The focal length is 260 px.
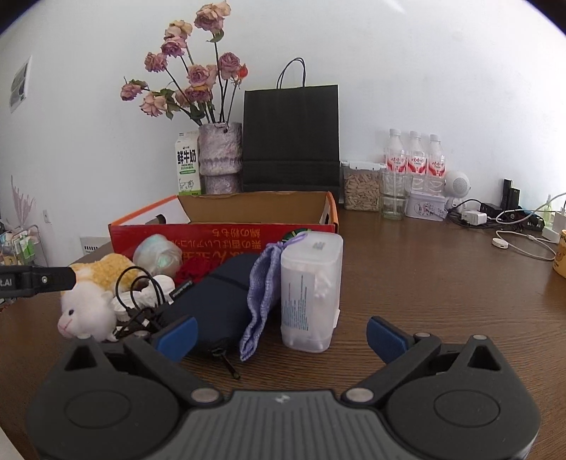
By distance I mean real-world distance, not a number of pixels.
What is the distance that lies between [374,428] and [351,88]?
2.599ft

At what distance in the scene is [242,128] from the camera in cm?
70.0

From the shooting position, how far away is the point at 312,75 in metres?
0.629

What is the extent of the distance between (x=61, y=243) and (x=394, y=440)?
1.718 m

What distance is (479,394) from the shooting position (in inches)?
1.77

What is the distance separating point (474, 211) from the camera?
22.22 inches

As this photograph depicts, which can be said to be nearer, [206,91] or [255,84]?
[206,91]

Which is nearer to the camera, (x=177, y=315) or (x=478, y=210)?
(x=177, y=315)

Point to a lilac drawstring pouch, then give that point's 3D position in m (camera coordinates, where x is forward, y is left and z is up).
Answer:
(261, 283), at (0.195, 0.016, -0.021)

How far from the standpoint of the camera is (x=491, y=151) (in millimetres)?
582

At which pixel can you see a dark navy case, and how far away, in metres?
(212, 301), 0.212 metres

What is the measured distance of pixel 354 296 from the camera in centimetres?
28.5

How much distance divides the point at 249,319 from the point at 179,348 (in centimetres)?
10.0

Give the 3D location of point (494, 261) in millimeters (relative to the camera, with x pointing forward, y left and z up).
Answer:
(354, -369, -10)

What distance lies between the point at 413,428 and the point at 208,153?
73.6 cm

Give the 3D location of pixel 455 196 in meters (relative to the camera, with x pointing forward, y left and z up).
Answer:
(0.620, -0.486, 0.169)

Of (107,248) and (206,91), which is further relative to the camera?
(206,91)

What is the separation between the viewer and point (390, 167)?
24.85 inches

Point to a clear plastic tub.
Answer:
(311, 293)

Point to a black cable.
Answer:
[135, 314]

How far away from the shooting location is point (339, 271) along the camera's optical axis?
0.644 feet
